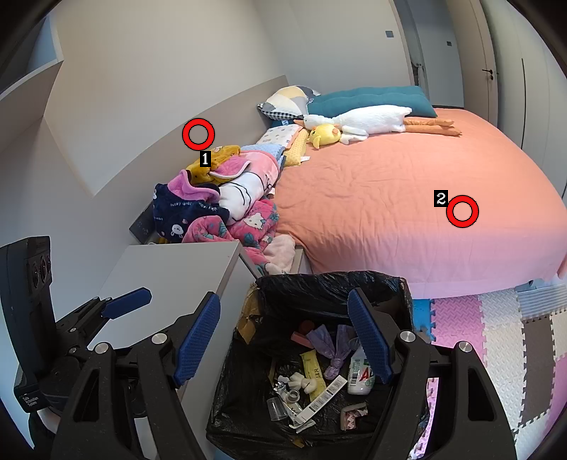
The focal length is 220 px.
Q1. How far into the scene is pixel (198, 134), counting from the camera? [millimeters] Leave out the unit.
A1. 943

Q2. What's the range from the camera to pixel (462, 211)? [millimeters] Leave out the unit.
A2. 613

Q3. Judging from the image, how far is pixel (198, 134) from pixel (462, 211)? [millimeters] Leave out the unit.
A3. 1228

